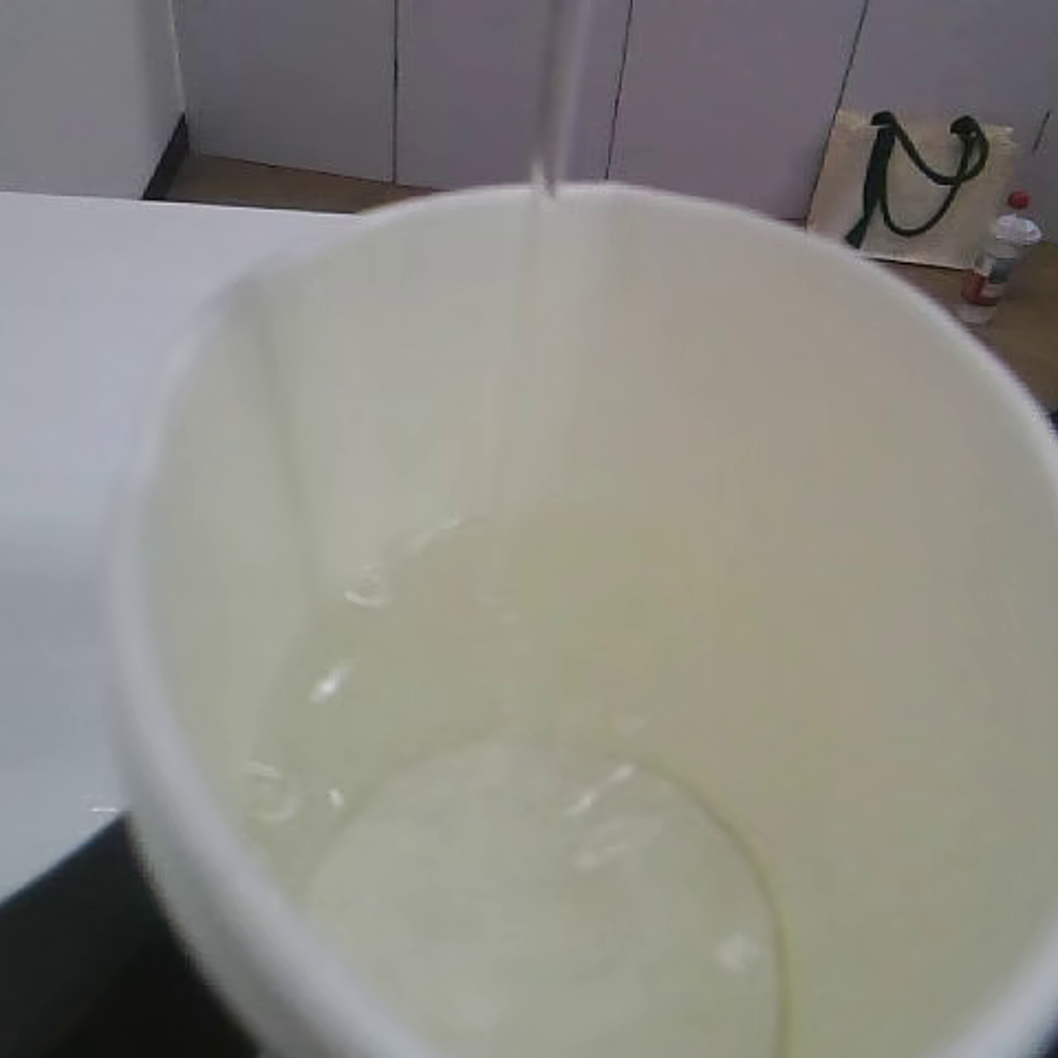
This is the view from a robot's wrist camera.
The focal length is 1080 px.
Starting at the middle of the photo, does the path to the bag at (909, 192) head towards or away from the right border?
towards
If you push the bottle at (1012, 232) toward the centre of the photo, on which side of it are you, left or right?
right
